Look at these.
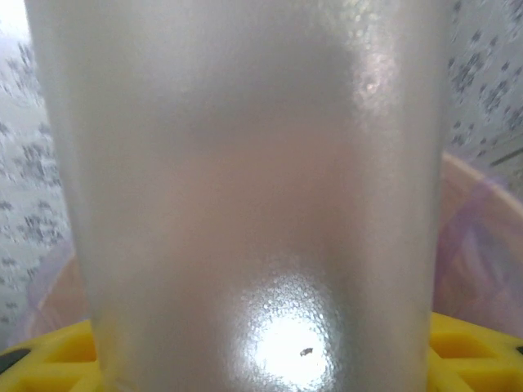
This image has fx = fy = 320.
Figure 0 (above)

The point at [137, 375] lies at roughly 0.05 meters from the camera.
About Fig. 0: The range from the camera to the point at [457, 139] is 0.48 meters.
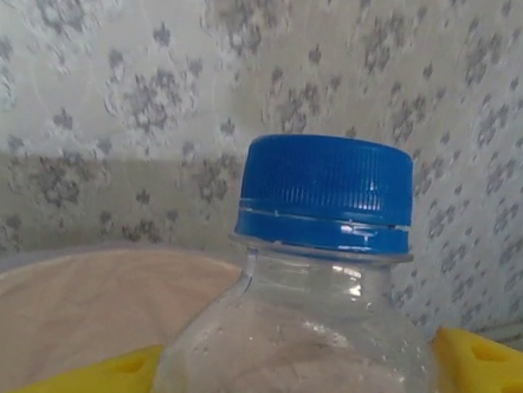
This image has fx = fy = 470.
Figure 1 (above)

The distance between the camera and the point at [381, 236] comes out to 0.08 meters.
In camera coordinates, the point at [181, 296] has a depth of 0.31 meters.
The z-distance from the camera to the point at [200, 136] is 0.36 meters.
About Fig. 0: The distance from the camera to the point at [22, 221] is 0.32 meters.
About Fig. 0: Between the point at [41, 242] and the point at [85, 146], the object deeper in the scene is the point at [41, 242].
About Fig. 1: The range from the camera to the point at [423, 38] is 0.38 meters.
